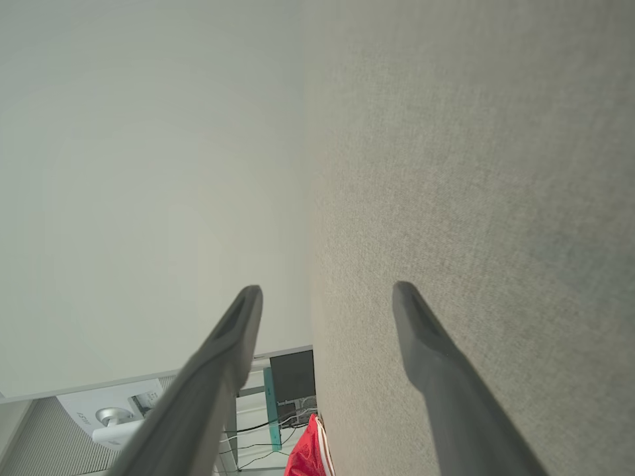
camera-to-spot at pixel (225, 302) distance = 84.4 centimetres
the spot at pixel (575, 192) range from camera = 8.7 centimetres
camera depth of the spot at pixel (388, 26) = 16.5 centimetres
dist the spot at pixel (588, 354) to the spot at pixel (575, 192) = 4.8 centimetres
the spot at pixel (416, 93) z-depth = 14.9 centimetres
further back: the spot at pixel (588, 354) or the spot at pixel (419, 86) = the spot at pixel (419, 86)
